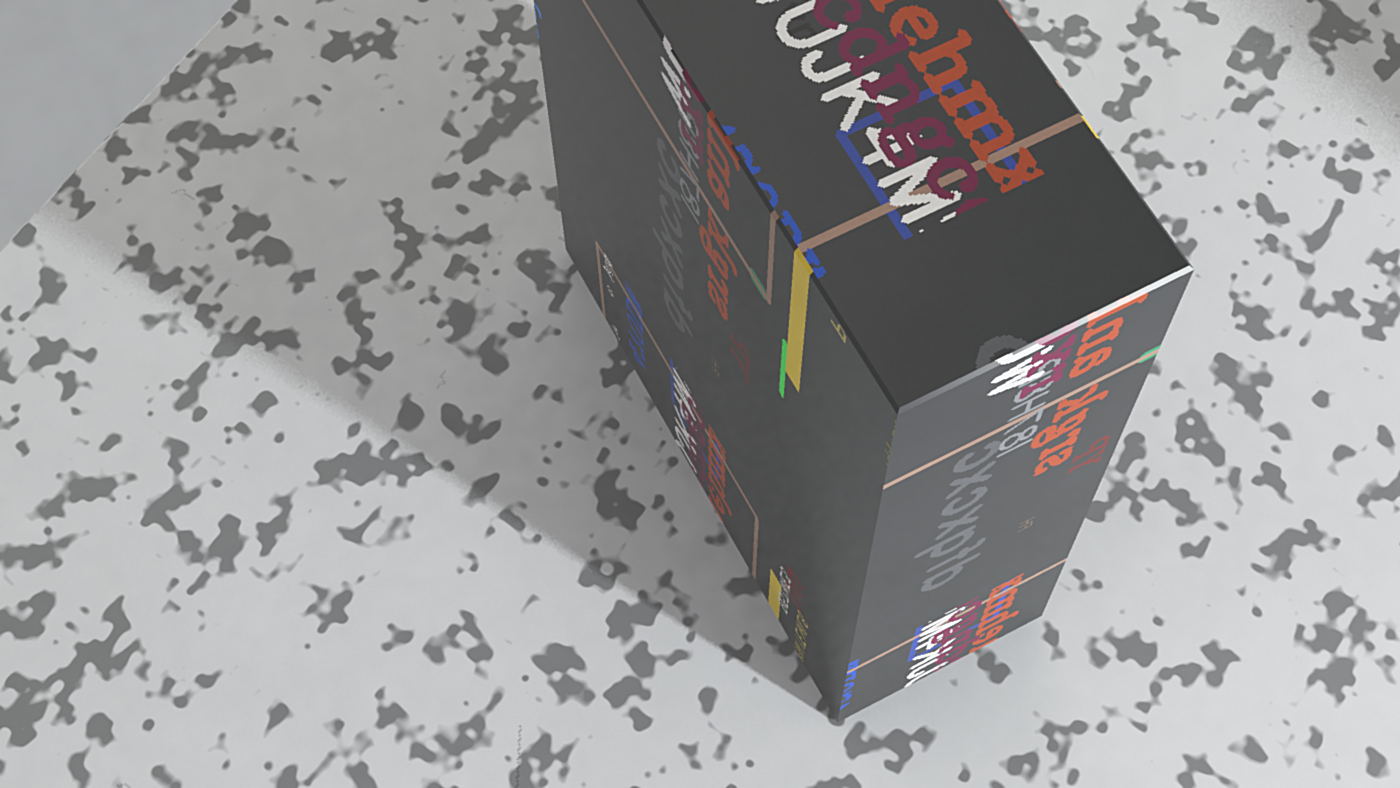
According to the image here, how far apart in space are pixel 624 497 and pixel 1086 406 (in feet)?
0.60

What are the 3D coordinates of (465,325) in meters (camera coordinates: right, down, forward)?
(-0.068, -0.020, 0.589)

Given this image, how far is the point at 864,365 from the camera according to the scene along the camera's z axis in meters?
0.37

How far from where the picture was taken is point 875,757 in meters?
0.53

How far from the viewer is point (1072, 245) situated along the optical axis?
37.7cm

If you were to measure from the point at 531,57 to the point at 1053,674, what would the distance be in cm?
24.7

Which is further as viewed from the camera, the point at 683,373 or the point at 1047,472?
the point at 683,373

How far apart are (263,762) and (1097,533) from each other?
0.23 meters

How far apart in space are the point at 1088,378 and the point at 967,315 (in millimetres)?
41

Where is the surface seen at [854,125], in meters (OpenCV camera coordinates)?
(0.030, -0.051, 0.388)

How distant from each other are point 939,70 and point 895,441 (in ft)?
0.24

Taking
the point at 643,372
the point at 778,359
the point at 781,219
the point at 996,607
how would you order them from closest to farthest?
the point at 781,219 → the point at 778,359 → the point at 996,607 → the point at 643,372

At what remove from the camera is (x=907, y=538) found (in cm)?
42.9

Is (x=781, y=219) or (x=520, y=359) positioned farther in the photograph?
(x=520, y=359)

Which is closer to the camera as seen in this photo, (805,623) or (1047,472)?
(1047,472)

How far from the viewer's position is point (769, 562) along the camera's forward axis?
52.6 centimetres

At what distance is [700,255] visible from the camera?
447mm

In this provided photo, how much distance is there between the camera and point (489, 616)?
55.1cm

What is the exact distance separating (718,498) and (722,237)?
5.61 inches

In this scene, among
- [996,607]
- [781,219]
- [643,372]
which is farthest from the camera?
[643,372]

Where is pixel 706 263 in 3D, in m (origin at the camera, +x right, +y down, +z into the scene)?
(0.001, -0.029, 0.445)

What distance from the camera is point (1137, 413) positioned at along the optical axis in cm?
57.6

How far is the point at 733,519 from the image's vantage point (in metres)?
0.55
